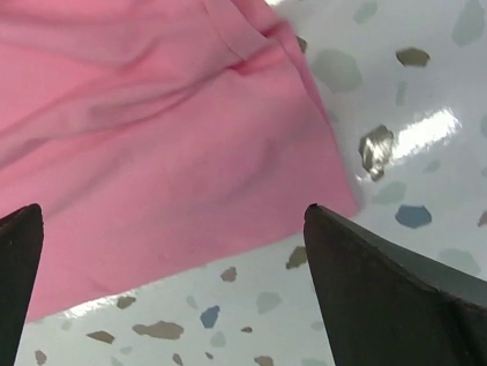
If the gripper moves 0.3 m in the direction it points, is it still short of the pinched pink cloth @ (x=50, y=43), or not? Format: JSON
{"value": false}
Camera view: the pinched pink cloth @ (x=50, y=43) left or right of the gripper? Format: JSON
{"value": "left"}
